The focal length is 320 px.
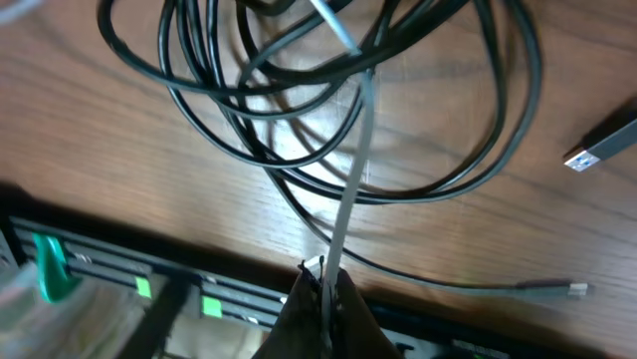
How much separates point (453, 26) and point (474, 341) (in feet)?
0.770

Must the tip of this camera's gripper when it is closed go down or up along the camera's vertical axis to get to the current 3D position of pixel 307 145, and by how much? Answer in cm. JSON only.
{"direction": "up", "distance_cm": 5.6}

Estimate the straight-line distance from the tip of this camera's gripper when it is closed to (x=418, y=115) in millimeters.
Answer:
128

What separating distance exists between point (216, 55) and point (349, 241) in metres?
0.157

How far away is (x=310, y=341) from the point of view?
0.216ft

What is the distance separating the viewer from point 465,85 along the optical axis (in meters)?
0.171

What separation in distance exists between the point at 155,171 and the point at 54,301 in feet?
0.551

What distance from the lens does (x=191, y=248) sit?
280 mm

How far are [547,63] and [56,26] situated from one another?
275 mm

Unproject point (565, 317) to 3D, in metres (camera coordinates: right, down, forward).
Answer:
(0.195, 0.108, 0.249)

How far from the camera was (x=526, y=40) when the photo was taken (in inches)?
6.11

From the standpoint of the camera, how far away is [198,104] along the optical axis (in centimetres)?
20.4

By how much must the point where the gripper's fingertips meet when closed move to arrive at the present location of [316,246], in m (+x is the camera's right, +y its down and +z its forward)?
(0.000, 0.019, 0.158)

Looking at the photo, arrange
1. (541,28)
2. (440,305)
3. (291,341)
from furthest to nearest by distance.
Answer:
(440,305) → (541,28) → (291,341)

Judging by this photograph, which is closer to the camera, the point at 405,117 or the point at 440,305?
the point at 405,117

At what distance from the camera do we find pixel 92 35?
0.191m

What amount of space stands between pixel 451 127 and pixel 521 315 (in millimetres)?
179

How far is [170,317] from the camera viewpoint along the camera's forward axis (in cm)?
24.1

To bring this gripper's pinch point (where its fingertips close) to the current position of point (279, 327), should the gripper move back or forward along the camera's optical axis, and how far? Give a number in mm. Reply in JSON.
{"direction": "back", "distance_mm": 32}

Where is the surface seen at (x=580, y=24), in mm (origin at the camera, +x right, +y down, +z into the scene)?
(123, -71, 148)

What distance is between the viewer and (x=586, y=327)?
251 millimetres

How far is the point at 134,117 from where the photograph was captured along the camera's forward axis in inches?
8.58

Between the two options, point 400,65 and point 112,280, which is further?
point 112,280

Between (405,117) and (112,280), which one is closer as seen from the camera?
(405,117)

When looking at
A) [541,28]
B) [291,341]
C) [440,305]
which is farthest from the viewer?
[440,305]

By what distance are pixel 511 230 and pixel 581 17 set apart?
0.129 metres

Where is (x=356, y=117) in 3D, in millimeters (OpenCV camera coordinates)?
(24, -35, 186)
